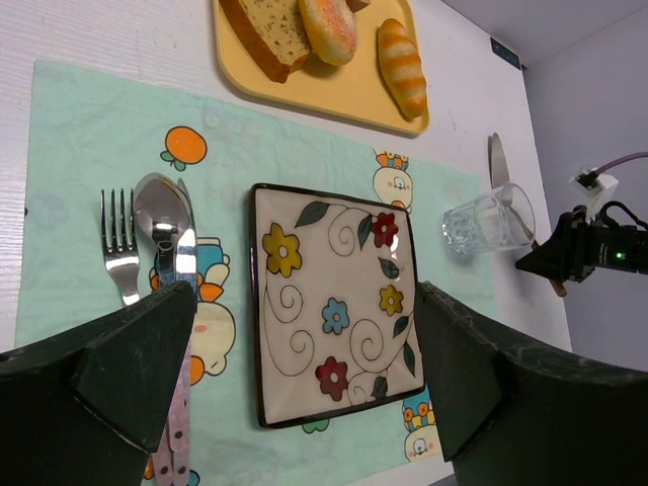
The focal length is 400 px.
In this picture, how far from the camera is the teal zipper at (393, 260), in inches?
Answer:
No teal zipper in view
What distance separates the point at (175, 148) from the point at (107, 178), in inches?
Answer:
2.4 inches
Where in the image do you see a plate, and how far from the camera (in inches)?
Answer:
(334, 304), 15.5 inches
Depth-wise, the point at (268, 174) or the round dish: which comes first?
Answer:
No round dish visible
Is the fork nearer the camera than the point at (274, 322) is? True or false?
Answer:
True
